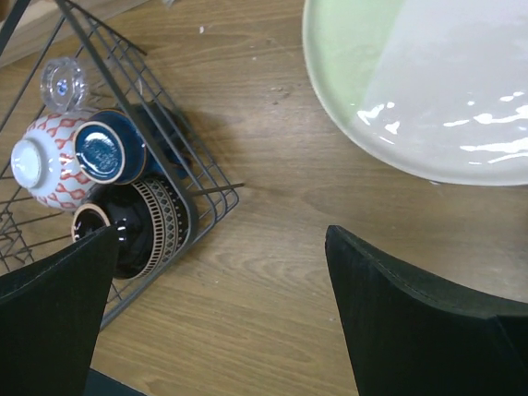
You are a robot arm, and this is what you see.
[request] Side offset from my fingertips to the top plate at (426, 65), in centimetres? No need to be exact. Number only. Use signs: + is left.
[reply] -12
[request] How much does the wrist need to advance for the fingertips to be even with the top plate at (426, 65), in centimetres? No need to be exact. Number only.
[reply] 11
